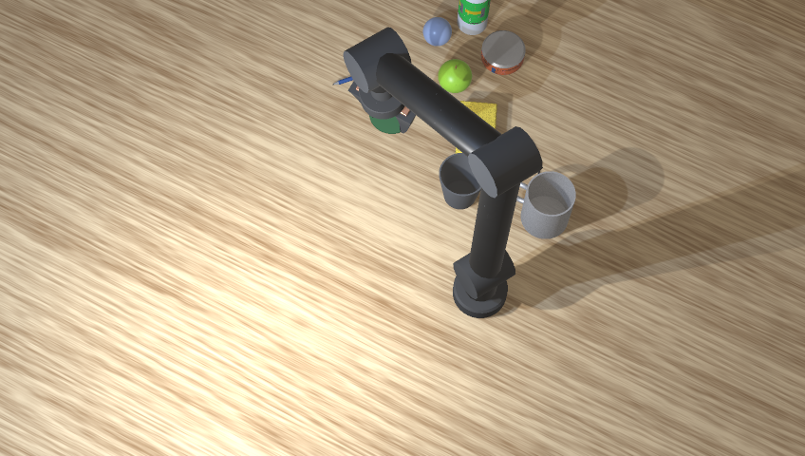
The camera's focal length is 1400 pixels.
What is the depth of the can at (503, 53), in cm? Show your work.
True size: about 8.9 cm
Edge pixels: (503, 30), (503, 74)
Size in pixels = 74 - 30 = 44 px
Depth = focal length * true size / size in pixels = 1400 * 8.9 / 44 = 283.2 cm
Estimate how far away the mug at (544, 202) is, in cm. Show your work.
True size: about 12.5 cm
Edge pixels: (537, 236), (552, 171)
Size in pixels = sqrt((552 - 537)^2 + (236 - 171)^2) = 67 px
Depth = focal length * true size / size in pixels = 1400 * 12.5 / 67 = 261.2 cm
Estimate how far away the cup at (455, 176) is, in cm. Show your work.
True size: about 9.8 cm
Edge pixels: (447, 158), (469, 206)
Size in pixels = sqrt((469 - 447)^2 + (206 - 158)^2) = 53 px
Depth = focal length * true size / size in pixels = 1400 * 9.8 / 53 = 258.9 cm
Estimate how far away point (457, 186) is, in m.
2.644
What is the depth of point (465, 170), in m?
2.619
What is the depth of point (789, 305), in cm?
256.8
